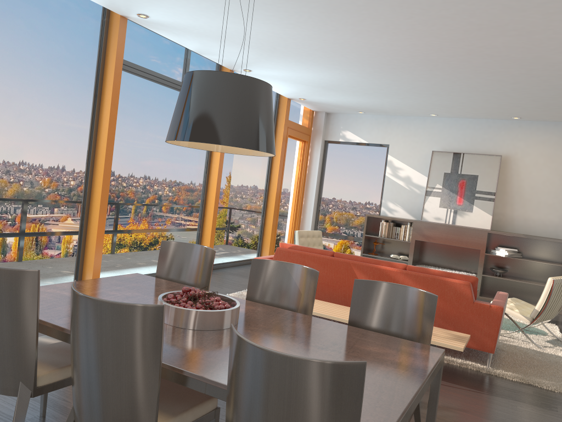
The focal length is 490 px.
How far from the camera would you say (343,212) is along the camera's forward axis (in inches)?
401

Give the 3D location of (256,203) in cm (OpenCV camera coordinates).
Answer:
(-46, -7, 897)

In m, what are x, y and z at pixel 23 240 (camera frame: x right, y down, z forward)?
(-2.61, 0.35, 4.95)

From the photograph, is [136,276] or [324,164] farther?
[324,164]

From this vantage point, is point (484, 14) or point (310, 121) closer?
point (484, 14)

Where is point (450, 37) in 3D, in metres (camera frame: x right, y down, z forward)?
(1.71, -1.70, 4.89)

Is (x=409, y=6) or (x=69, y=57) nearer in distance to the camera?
(x=409, y=6)

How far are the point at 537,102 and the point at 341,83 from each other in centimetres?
288

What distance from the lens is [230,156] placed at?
317 inches

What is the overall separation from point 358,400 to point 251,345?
0.35 meters

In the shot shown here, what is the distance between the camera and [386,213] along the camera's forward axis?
9.68 meters

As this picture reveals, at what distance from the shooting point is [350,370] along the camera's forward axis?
1.40 meters

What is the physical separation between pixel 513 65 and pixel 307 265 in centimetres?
328

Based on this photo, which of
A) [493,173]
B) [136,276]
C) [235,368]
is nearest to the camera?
[235,368]

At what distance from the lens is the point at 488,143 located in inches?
348

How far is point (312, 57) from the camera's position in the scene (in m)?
6.20

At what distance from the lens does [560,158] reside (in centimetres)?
832

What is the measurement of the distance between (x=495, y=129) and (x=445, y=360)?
559 centimetres

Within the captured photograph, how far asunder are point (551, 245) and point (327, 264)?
5171 mm

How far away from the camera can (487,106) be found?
7837mm

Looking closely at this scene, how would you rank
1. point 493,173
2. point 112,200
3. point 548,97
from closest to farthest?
point 112,200
point 548,97
point 493,173

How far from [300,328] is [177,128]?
1210mm

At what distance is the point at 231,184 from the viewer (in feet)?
26.9
